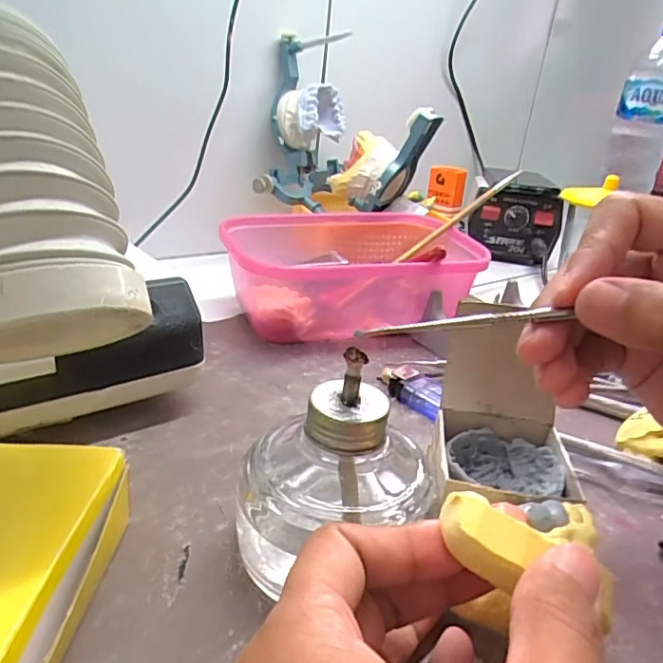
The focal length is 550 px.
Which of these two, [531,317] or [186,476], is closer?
[531,317]

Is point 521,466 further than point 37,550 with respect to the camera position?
Yes

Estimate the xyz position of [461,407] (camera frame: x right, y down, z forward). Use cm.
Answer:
(6.1, 3.5, 25.6)

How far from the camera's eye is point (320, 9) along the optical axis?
22.13 inches

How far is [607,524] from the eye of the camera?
249mm

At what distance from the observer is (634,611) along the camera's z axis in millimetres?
207

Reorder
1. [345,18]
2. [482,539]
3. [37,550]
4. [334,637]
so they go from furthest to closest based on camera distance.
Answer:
[345,18] → [37,550] → [482,539] → [334,637]

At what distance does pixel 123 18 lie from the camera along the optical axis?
534 mm

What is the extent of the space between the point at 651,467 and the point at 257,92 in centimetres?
48.6

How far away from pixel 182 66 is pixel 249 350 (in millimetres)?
327

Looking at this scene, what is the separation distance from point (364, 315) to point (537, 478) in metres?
0.206

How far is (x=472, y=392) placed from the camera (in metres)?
0.256

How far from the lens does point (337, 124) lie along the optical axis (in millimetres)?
545

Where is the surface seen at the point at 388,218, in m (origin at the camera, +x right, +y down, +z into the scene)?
(0.050, -0.098, 0.478)

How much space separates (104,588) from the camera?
193mm

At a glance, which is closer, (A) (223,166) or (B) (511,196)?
(A) (223,166)

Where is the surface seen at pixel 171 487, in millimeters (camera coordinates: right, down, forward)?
(-71, 69, 242)

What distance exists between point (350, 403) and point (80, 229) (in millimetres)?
102

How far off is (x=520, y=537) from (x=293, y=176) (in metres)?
0.468

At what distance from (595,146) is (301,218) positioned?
0.868 m

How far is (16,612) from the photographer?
14.4cm

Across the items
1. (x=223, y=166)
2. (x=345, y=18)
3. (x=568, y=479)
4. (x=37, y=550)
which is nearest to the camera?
(x=37, y=550)

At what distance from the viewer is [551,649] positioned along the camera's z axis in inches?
4.30
